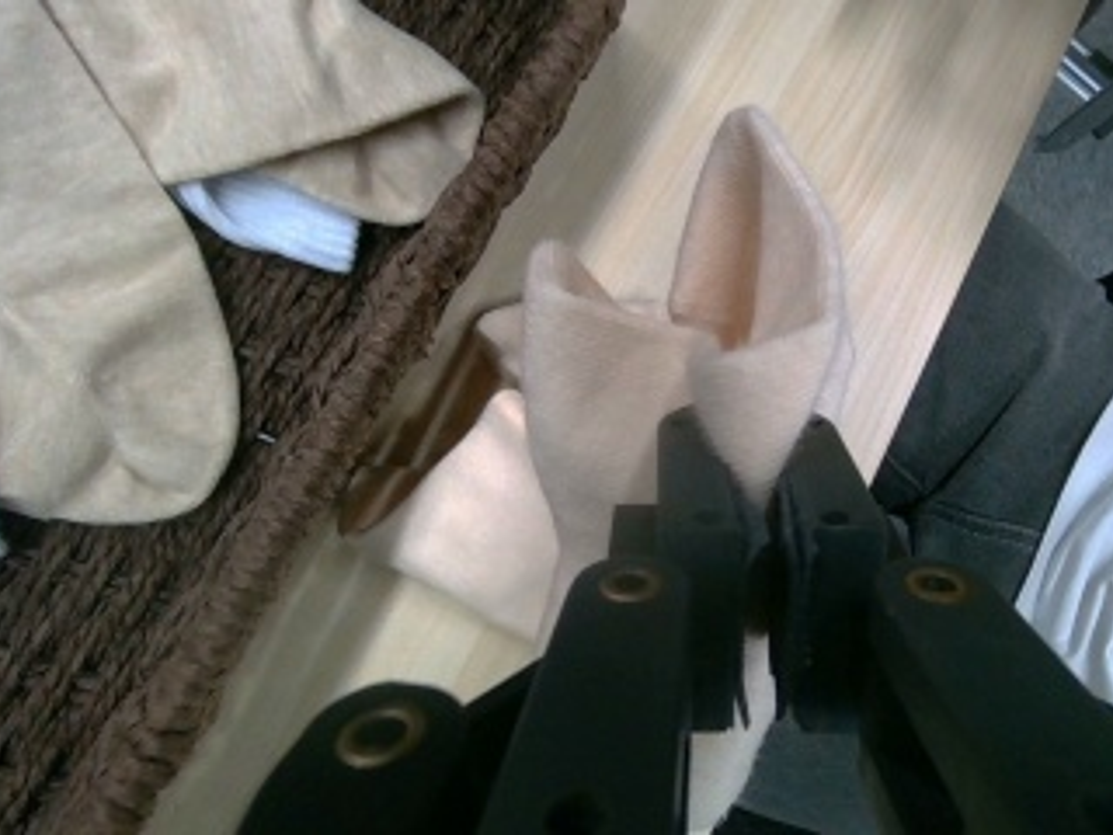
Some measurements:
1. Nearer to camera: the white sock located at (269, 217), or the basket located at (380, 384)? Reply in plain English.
Looking at the white sock located at (269, 217) and the basket located at (380, 384), what sits nearer the lens is the basket.
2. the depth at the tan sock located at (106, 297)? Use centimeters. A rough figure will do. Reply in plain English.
Seen from the camera, the tan sock located at (106, 297) lies at a depth of 20cm.
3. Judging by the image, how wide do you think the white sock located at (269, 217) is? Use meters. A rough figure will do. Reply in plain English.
The white sock located at (269, 217) is approximately 0.02m in width.
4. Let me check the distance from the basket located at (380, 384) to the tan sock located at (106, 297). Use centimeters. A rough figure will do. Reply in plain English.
The actual distance between the basket located at (380, 384) and the tan sock located at (106, 297) is close to 12cm.
